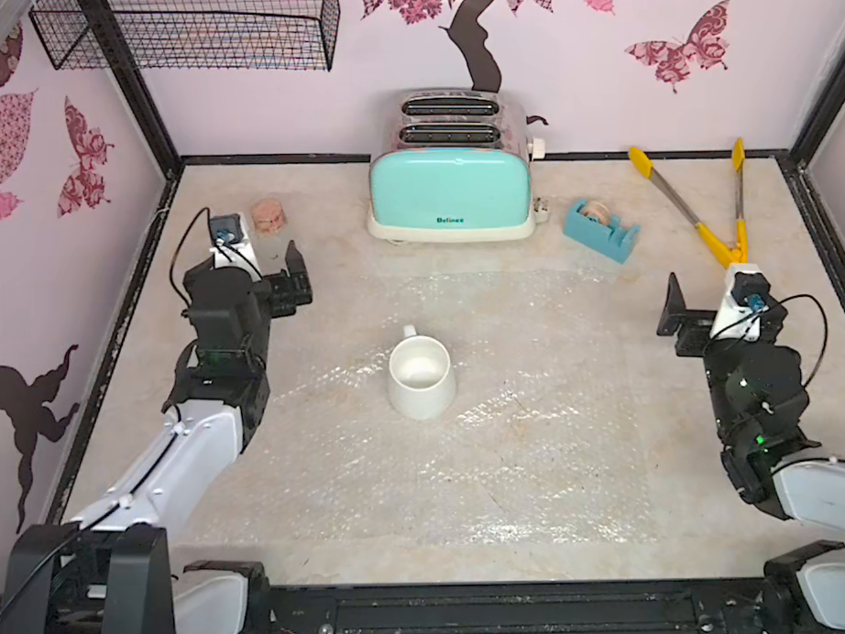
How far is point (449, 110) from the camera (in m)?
1.072
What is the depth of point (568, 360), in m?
0.975
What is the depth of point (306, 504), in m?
0.846
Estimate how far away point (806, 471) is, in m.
0.612
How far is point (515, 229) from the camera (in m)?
1.083
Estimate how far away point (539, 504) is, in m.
0.844
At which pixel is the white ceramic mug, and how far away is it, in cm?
(421, 383), 84.9 cm
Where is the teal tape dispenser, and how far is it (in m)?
(592, 225), 1.072 m
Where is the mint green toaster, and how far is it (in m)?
(455, 164), 0.983 m
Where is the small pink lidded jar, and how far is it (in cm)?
(269, 218), 100.2 cm
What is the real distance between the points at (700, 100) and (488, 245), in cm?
47.0
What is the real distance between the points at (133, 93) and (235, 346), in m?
0.653
